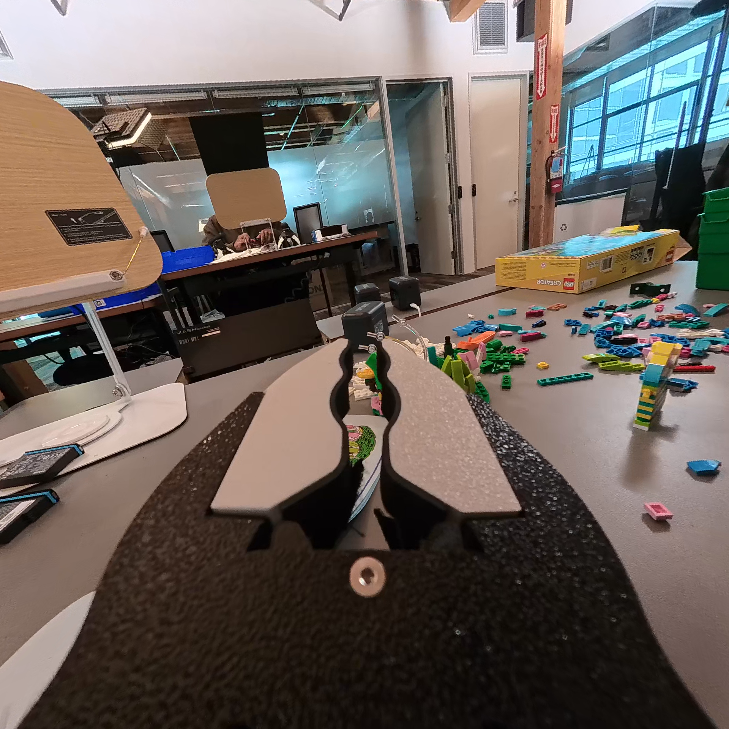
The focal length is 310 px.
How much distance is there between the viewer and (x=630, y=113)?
3.927 m

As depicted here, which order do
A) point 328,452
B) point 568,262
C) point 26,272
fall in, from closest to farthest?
point 328,452, point 26,272, point 568,262

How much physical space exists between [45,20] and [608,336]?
4463 mm

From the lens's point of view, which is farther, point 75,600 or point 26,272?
point 26,272

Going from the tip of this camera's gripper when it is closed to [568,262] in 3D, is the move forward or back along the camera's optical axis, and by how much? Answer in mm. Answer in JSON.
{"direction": "forward", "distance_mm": 379}

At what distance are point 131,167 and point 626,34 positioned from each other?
18.474 feet

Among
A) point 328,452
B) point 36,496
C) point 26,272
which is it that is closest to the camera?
point 328,452

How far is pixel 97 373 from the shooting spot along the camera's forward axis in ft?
5.800

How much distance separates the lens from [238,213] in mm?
1497

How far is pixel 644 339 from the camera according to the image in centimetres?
33.5

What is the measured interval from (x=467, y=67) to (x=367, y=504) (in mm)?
5356

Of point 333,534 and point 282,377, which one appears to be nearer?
point 282,377

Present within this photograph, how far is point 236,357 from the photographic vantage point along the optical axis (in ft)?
1.872

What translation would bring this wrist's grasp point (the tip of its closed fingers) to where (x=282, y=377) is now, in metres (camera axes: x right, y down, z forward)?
(-0.027, 0.014, -0.043)

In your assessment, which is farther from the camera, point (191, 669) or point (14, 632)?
point (14, 632)

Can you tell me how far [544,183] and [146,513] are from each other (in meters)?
4.084

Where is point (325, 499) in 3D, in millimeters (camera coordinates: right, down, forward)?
(-9, 30, 69)

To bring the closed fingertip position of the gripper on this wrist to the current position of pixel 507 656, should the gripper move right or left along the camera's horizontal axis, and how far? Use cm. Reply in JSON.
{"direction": "right", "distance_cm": 1.9}

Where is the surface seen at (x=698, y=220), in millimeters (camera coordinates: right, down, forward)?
(1771, -761, 1620)

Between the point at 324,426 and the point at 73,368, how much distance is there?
2.389 m

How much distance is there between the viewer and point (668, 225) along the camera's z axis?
160.5cm

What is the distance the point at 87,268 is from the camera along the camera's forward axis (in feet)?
1.146

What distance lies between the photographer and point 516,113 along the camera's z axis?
4261 millimetres

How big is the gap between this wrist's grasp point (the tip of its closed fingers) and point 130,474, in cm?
27.4

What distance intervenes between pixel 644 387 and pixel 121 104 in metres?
4.383

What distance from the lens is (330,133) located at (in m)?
3.525

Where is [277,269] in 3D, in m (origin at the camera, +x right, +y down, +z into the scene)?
(-0.471, -0.513, 1.655)
